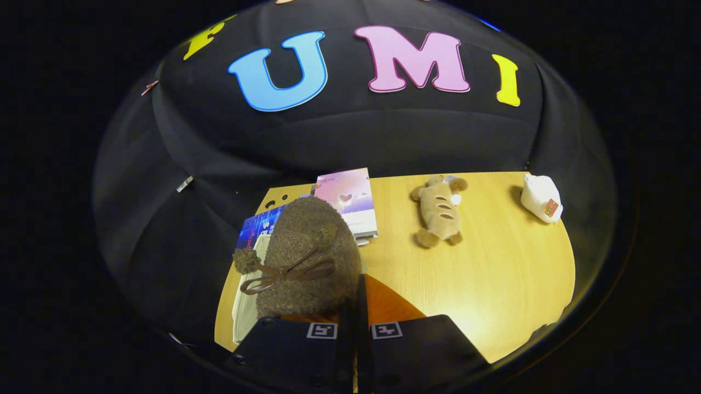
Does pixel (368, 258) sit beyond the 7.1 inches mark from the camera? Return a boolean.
true
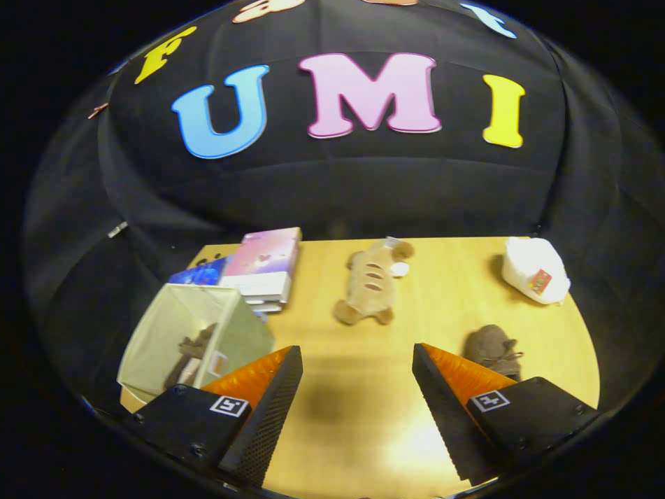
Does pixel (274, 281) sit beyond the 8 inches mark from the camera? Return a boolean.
true
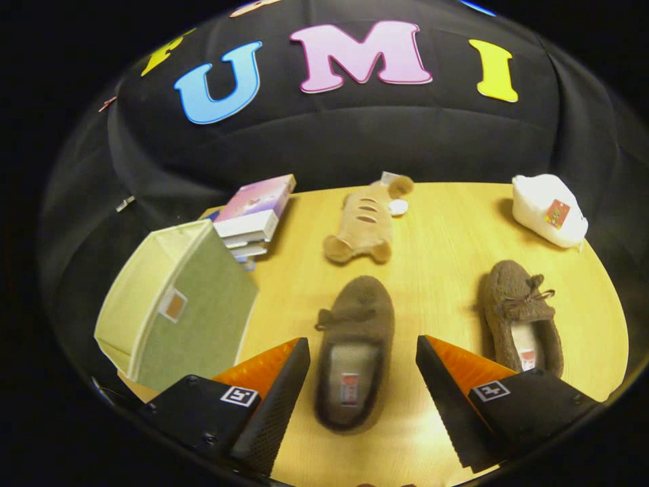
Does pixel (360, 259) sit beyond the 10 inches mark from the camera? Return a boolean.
true
